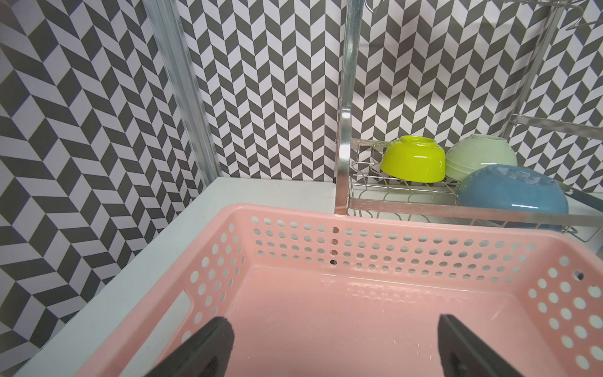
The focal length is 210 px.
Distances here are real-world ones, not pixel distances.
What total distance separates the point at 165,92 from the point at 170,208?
0.662 ft

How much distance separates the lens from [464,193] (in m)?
0.291

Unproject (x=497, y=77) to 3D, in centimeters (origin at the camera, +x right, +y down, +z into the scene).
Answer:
(34.1, -20.0, 38.3)

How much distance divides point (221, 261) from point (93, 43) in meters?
0.313

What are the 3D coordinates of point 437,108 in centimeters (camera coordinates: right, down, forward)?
(25.1, -15.8, 41.4)

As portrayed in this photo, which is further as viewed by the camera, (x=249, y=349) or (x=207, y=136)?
(x=207, y=136)

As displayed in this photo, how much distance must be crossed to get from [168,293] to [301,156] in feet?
1.177

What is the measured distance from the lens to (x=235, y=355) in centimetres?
19.0

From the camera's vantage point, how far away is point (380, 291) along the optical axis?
0.243m

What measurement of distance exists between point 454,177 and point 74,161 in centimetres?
54.3

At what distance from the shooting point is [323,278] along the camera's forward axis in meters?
0.255

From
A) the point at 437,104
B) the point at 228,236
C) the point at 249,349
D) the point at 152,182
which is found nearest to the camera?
the point at 249,349

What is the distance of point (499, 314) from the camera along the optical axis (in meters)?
0.220

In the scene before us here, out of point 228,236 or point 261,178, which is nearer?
point 228,236

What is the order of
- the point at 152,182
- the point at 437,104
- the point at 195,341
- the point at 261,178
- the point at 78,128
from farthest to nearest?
the point at 261,178 > the point at 437,104 > the point at 152,182 > the point at 78,128 > the point at 195,341

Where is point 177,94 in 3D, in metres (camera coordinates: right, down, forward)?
(-0.255, -0.180, 0.404)

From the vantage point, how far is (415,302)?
0.231 m

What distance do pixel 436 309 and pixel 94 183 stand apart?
0.442 m

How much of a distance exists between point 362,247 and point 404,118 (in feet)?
1.014

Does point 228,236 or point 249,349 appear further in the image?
point 228,236

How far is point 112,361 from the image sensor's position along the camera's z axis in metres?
0.113

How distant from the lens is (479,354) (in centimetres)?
6.7

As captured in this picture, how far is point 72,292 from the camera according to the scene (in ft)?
0.844
